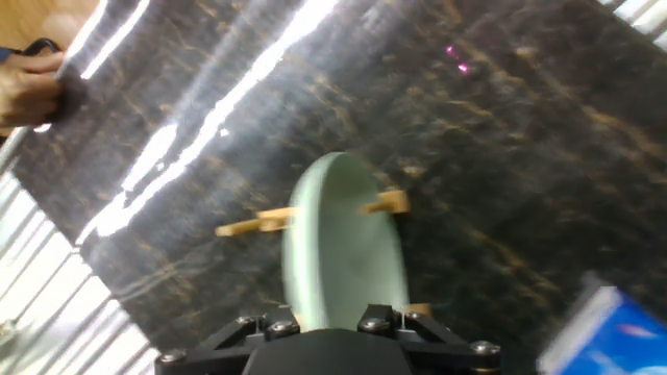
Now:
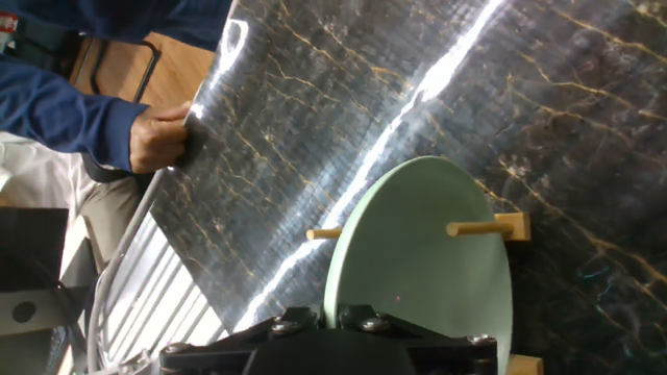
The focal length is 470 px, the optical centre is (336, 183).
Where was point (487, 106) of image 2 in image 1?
[391, 112]
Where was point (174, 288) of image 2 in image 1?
[46, 256]
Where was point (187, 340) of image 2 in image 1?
[62, 311]
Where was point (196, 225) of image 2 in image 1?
[73, 191]
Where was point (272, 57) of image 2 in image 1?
[171, 22]
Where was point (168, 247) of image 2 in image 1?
[36, 212]
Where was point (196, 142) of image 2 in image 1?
[72, 100]
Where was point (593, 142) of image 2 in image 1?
[475, 154]
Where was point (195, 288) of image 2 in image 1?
[73, 257]
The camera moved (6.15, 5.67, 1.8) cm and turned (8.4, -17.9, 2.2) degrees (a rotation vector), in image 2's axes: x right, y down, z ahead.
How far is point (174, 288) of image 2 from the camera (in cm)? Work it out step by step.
Same point in image 1: (46, 256)
Lens distortion: small
Corrected for the turn = (46, 256) rotated by (-8.4, 17.9, -2.2) degrees = (219, 323)
Disparity in x = 219 - 174 = 45 px
Pixels from centre = 219 - 336 = -117 px
Depth = (focal length * move right - pixels from centre * move ahead) / disparity = (470 * 6.15 - (-117) * 1.8) / 45 = (2890.5 - (-210.6)) / 45 = 3101.1 / 45 = 68.9 cm
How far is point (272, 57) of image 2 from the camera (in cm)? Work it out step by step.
Same point in image 1: (171, 22)
Lens distortion: small
Corrected for the turn = (171, 22) rotated by (-8.4, 17.9, -2.2) degrees = (323, 106)
Disparity in x = 323 - 272 = 51 px
Pixels from centre = 323 - 336 = -13 px
Depth = (focal length * move right - pixels from centre * move ahead) / disparity = (470 * 6.15 - (-13) * 1.8) / 51 = (2890.5 - (-23.4)) / 51 = 2913.9 / 51 = 57.1 cm
